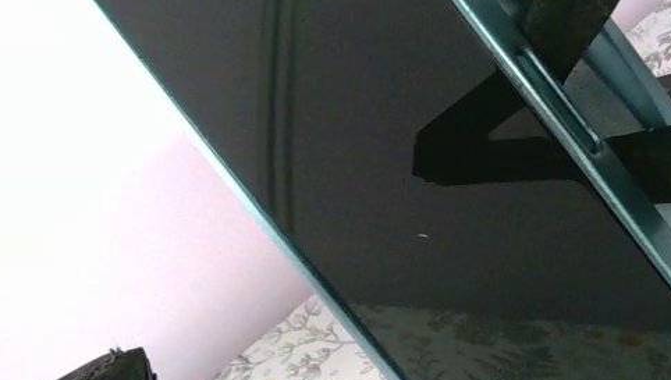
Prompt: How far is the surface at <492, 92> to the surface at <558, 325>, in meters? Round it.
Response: About 0.04 meters.

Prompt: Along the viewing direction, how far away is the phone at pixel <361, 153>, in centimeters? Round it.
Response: The phone at pixel <361, 153> sits about 11 centimeters away.

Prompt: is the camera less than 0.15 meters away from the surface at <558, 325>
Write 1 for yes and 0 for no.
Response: 1

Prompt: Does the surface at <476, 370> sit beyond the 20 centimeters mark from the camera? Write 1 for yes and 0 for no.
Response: 0

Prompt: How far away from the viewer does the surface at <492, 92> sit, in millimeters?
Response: Approximately 83 millimeters.

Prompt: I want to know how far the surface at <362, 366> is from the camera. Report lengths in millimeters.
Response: The surface at <362, 366> sits about 449 millimeters away.

